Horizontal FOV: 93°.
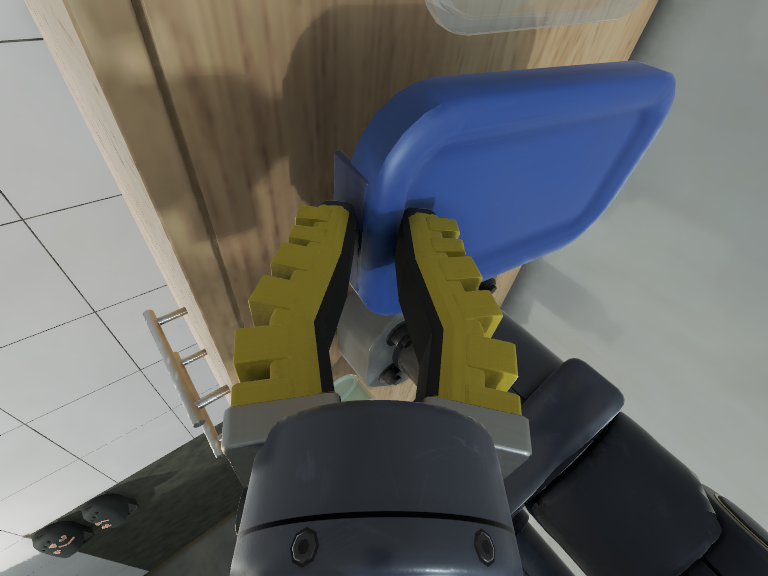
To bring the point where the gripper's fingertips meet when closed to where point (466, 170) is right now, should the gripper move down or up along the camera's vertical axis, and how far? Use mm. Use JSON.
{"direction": "up", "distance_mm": 32}

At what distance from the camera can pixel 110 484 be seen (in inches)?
57.19

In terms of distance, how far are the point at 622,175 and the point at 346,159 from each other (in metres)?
0.161

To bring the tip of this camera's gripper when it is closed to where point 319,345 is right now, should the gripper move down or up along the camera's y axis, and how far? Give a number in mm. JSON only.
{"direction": "down", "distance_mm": 23}

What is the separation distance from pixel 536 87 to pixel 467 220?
53 mm

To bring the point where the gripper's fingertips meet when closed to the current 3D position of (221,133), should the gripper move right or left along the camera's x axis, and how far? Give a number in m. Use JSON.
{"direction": "left", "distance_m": 0.066}

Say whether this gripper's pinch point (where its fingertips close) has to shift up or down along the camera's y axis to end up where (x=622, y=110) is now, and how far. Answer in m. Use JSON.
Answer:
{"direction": "up", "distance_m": 0.066}

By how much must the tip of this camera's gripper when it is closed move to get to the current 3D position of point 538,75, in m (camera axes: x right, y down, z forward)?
(0.056, -0.064, 0.005)

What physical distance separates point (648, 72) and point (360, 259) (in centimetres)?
14.0

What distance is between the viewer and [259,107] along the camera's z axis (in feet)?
0.519

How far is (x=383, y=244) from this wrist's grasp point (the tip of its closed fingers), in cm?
0.8

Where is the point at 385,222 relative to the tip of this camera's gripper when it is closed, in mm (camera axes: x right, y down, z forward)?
(3, -12, -2)

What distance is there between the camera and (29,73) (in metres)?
0.619

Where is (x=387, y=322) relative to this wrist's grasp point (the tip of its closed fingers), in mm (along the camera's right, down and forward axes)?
(5, 36, 151)

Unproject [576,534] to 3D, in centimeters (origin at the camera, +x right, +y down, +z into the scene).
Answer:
(11.8, 15.1, 22.3)

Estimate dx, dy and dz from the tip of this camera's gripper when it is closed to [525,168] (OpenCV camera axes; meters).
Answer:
(0.061, -0.039, 0.028)

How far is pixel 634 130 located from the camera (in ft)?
0.582

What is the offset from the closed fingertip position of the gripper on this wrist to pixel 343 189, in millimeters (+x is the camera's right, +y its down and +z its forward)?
(-11, -24, 4)

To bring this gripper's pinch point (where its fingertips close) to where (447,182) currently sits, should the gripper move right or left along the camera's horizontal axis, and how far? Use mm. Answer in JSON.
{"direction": "right", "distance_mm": 25}

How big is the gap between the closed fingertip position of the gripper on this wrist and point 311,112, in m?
0.097
